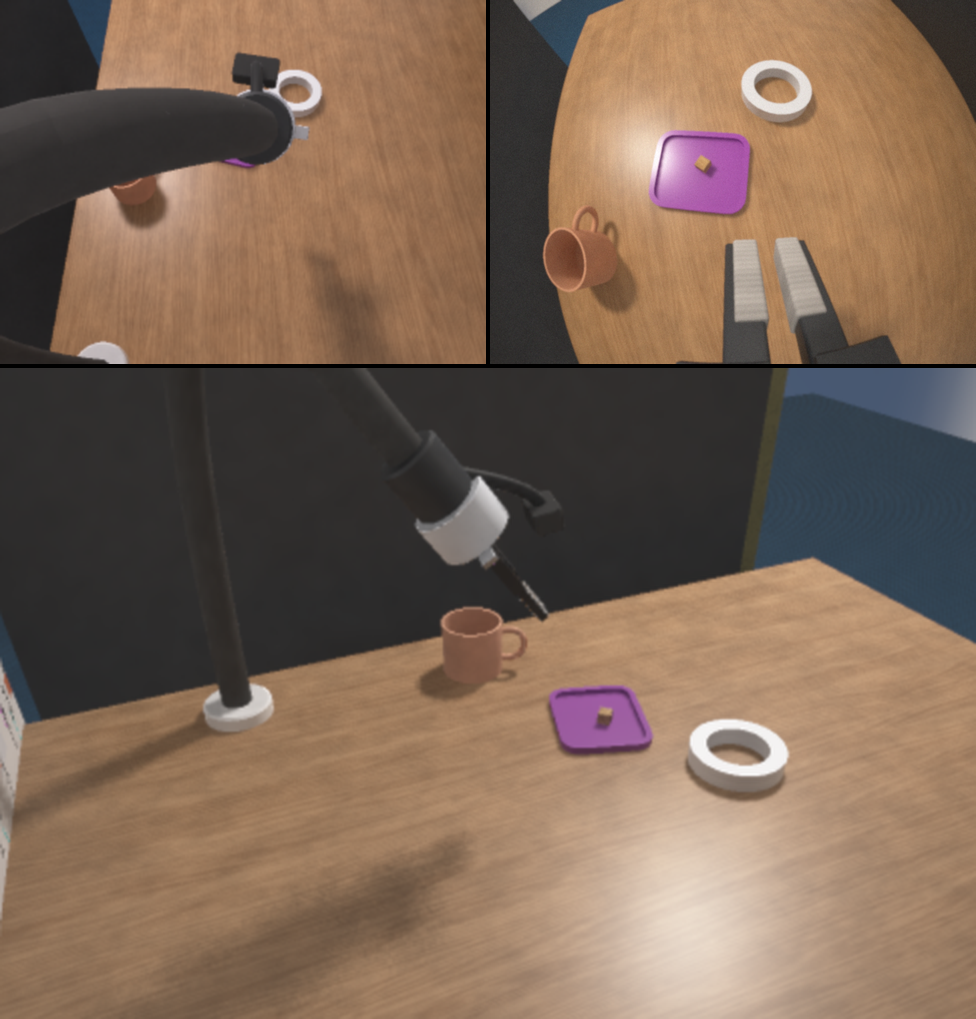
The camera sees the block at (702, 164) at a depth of 0.299 m.
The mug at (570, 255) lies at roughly 0.272 m from the camera.
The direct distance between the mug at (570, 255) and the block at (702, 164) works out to 0.262 m.
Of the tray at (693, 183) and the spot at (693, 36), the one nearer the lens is the tray at (693, 183).
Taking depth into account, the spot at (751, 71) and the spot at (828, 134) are 0.162 m apart.
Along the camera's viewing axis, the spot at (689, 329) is 0.261 m out.
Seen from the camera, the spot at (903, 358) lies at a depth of 0.222 m.
